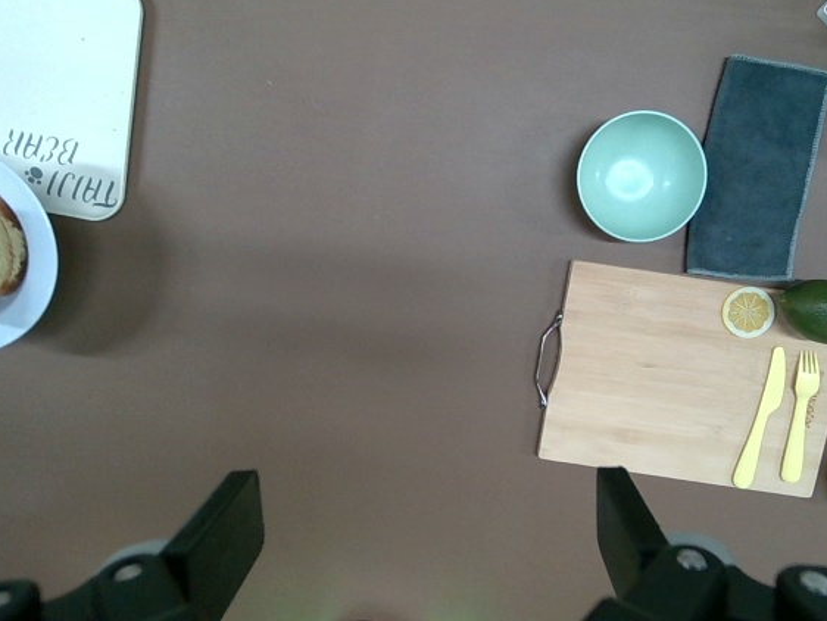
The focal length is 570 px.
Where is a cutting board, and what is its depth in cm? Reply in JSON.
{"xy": [657, 389], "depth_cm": 64.9}
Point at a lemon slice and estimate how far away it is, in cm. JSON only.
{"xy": [748, 312], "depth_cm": 63.4}
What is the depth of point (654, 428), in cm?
65.5
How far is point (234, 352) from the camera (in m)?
0.663
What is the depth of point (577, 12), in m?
0.606
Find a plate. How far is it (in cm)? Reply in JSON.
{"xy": [18, 311], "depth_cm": 59.5}
